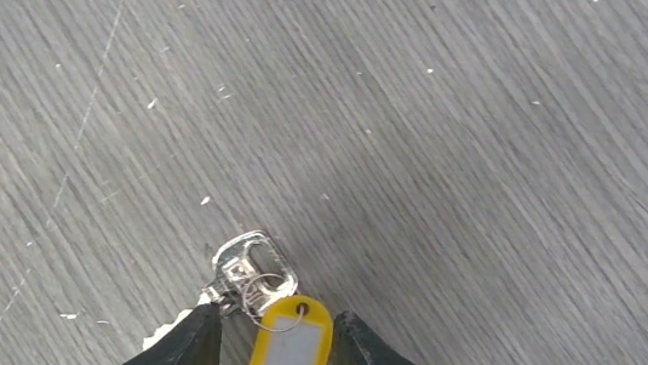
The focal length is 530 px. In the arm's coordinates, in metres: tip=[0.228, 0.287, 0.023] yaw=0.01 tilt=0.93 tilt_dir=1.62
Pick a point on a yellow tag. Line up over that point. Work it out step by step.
Yellow tag: at (292, 352)
Spot straight below the gripper: (274, 321)
Error right in the image ≈ 0.005 m
Error up in the image ≈ -0.009 m
Image right, in the arm's axes = (cos(yaw), sin(yaw)) = (cos(0.01), sin(0.01)) = (1.000, 0.010)
Image up, in the arm's axes = (-sin(yaw), cos(yaw)) = (-0.010, 1.000)
Move = error right × image right + error up × image up = 0.005 × (1.000, 0.010) + (-0.009) × (-0.010, 1.000) = (0.005, -0.009) m
Target = tip + move = (0.228, 0.287) + (0.005, -0.009) = (0.233, 0.278) m
Length of the move = √(0.005² + (-0.009)²) = 0.010 m
Lined up before the move (within 0.02 m)? 0.010 < 0.02, so yes
